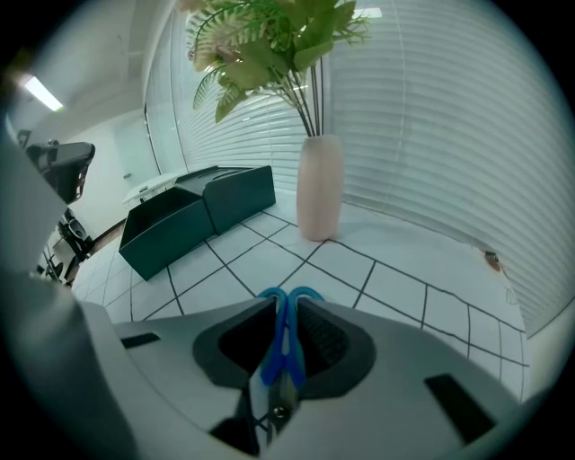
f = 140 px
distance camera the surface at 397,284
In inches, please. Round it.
5 inches.
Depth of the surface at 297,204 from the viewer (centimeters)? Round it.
17 centimeters.
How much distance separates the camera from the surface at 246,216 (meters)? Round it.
0.24 meters.
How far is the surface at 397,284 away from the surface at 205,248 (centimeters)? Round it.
25 centimeters.
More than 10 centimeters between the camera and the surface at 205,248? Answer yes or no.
Yes.
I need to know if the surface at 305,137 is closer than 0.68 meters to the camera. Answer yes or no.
Yes.
